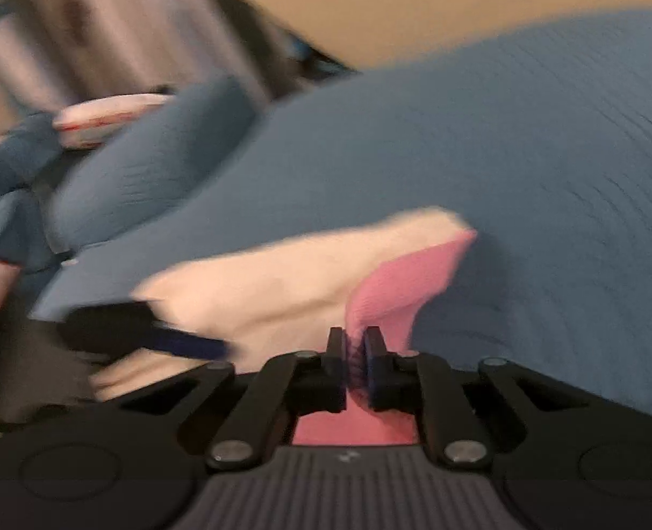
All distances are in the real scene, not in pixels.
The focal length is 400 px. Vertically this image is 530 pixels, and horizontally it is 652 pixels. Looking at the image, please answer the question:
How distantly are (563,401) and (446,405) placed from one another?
26 millimetres

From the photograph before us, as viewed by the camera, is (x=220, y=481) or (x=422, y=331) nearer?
(x=220, y=481)

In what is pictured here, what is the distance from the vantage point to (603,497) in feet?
0.13

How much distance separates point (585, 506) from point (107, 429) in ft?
0.26

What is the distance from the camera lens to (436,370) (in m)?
0.09

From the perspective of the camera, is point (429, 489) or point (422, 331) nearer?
point (429, 489)

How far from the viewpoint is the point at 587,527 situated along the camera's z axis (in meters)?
0.04

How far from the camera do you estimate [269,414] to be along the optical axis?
0.238 feet

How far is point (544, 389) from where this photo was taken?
0.07 meters

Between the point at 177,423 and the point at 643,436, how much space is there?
0.09m

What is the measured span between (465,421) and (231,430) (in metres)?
0.04

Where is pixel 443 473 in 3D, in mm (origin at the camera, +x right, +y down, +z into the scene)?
(18, 33, 54)

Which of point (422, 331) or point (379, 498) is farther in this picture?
point (422, 331)

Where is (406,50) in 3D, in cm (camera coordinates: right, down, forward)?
(16.8, -46.6, 76.5)

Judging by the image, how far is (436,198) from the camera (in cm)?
27.1

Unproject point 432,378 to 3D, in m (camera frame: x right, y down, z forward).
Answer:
(0.024, 0.026, 0.087)

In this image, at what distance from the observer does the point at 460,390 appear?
79 mm

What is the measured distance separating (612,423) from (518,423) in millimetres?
19

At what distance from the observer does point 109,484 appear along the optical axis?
0.05m

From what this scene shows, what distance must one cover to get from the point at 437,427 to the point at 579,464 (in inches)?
1.05

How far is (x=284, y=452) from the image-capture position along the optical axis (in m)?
0.06
